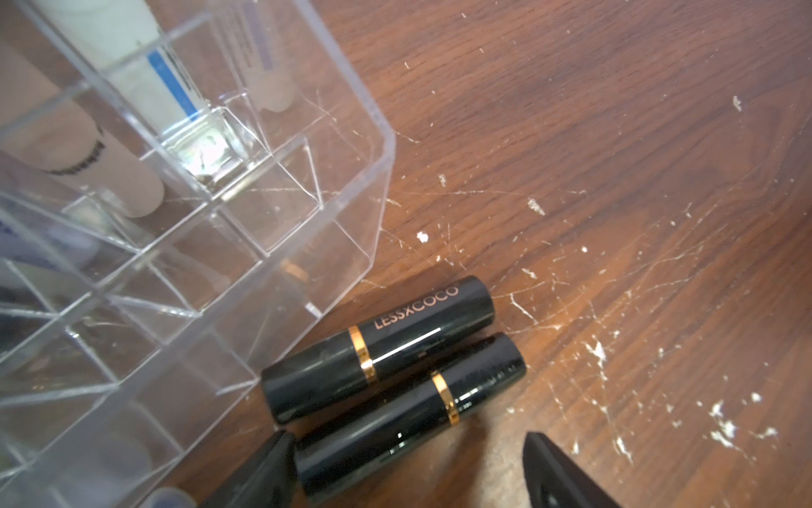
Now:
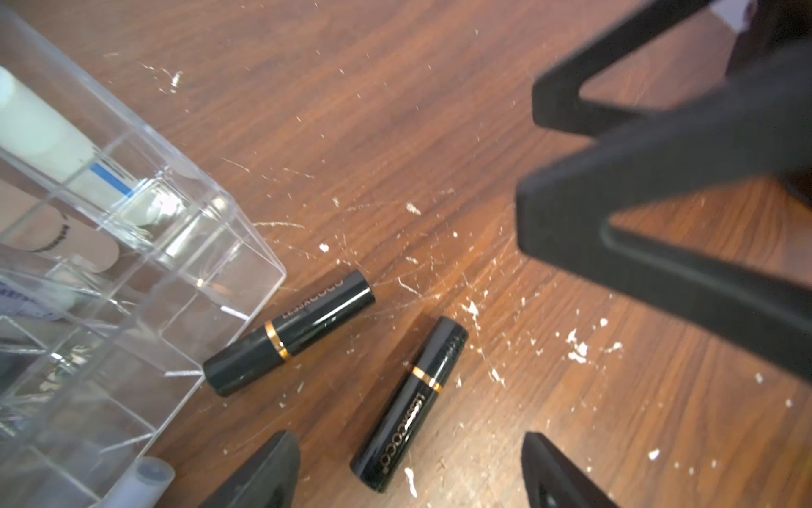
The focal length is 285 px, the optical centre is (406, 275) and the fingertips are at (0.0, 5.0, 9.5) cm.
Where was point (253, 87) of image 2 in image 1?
[355, 14]
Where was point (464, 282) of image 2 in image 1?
[591, 314]
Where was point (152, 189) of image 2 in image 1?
[210, 121]
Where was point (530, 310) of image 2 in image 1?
[669, 366]
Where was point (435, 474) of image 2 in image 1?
out of view
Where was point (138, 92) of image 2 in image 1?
out of view
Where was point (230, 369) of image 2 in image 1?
[298, 384]
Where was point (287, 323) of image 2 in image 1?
[382, 333]
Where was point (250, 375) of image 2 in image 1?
[320, 396]
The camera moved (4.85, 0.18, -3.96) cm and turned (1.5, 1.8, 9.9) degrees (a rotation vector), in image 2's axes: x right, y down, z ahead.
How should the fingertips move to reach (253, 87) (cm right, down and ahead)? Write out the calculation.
In image 1: (355, 14)
Lens distortion: small
With the camera's turn undone = (355, 14) rotated by (-1.5, -1.8, -9.9) degrees = (304, 38)
Parallax in x = 304 - 253 = 51 px
Pixels from centre = 304 - 406 = -102 px
Depth = (focal length × move right - pixels from centre × move ahead) / parallax = (285 × 4.85 - (-102) × (-3.96)) / 51 = (1382.25 - 403.92) / 51 = 978.33 / 51 = 19.2 cm
Right of the camera ≈ -10.4 cm
Down from the camera ≈ -11.9 cm
From the fingertips = (right, down, depth) - fingertips = (-10.4, -11.9, 19.2) - (0.0, 5.0, 9.5) = (-10.4, -16.9, 9.7) cm
If I closed now, would that point be between the fingertips? no
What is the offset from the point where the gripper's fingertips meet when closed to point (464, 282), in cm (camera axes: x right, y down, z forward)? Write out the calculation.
In image 1: (591, 314)
Lens distortion: small
With the camera's turn undone = (591, 314) rotated by (-1.5, -1.8, -9.9) degrees = (583, 290)
Parallax in x = 583 - 464 = 119 px
Pixels from centre = 583 - 406 = 177 px
Depth = (focal length × move right - pixels from centre × move ahead) / parallax = (285 × 4.85 - 177 × (-3.96)) / 119 = (1382.25 - (-700.92)) / 119 = 2083.17 / 119 = 17.5 cm
Right of the camera = (x - centre x) × depth / focal length = (464 - 406) × 17.5 / 285 = 3.6 cm
Down from the camera = (y - centre y) × depth / focal length = (282 - 275) × 17.5 / 285 = 0.4 cm
From the fingertips = (right, down, depth) - fingertips = (3.6, 0.4, 17.5) - (0.0, 5.0, 9.5) = (3.6, -4.6, 8.0) cm
If I closed now, would that point be between the fingertips? no
